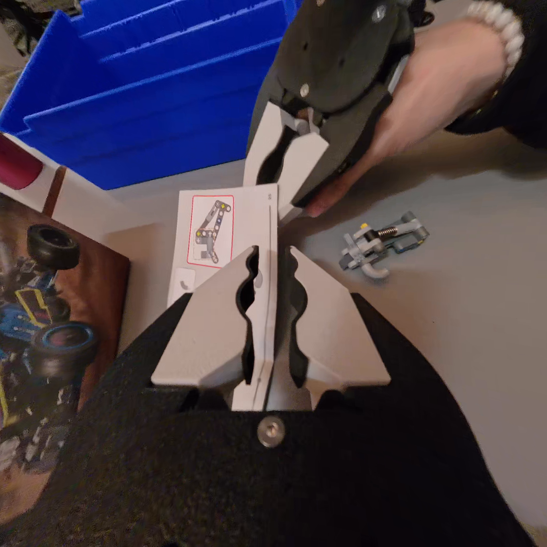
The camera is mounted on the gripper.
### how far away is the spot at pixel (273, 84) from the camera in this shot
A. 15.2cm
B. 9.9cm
A

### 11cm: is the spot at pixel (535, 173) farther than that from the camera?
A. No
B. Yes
B

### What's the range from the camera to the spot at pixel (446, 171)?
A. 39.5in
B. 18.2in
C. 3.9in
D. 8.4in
D

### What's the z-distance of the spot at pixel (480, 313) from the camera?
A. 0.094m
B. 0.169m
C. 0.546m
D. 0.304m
B

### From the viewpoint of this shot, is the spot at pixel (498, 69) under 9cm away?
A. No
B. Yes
A

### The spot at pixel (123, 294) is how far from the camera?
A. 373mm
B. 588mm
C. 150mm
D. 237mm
D

